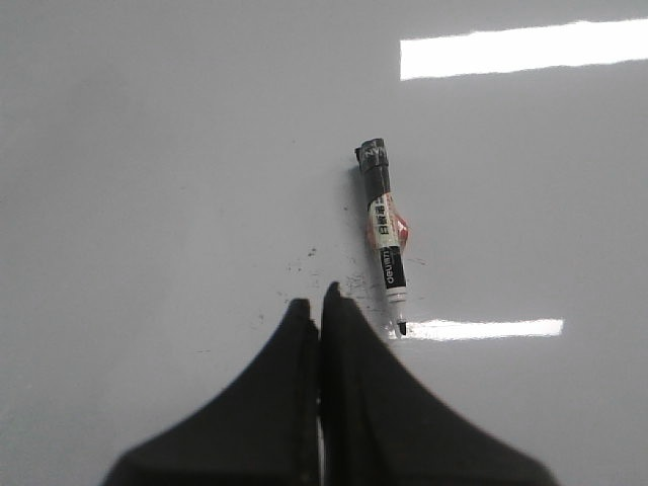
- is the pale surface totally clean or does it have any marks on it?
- it has a few small dark smudges and specks scattered near the middle.
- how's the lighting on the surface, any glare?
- yes, bright white glare strips
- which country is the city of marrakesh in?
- morocco
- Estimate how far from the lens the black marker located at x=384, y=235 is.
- The z-distance from the camera to the black marker located at x=384, y=235 is 33.8 cm.
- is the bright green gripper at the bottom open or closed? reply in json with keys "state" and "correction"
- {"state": "closed", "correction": "the gripper is black, not bright green"}
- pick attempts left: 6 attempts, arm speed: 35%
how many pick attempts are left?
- 6 attempts
